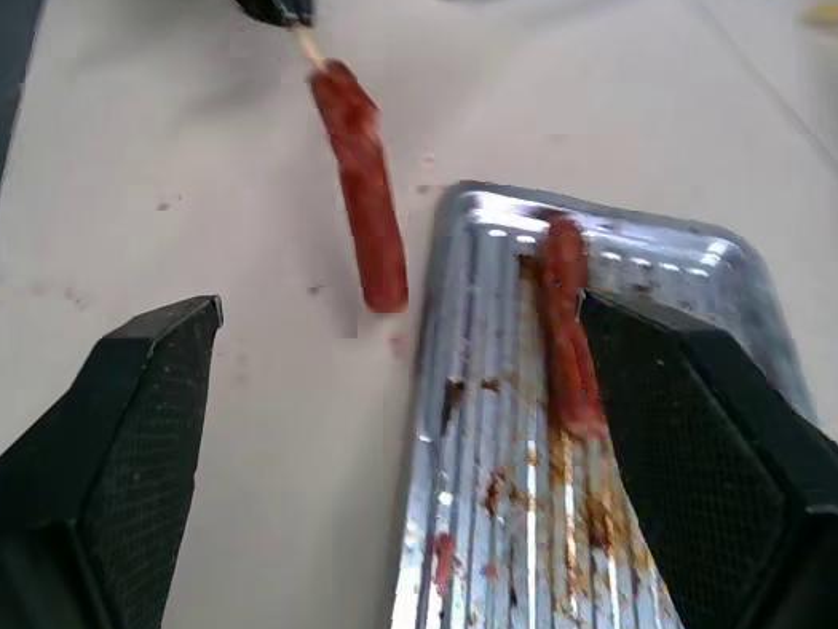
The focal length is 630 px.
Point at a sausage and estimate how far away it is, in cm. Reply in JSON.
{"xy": [348, 114], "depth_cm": 21.9}
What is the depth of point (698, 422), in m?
0.07
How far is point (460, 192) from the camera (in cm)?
27.9
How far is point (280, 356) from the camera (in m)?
0.23
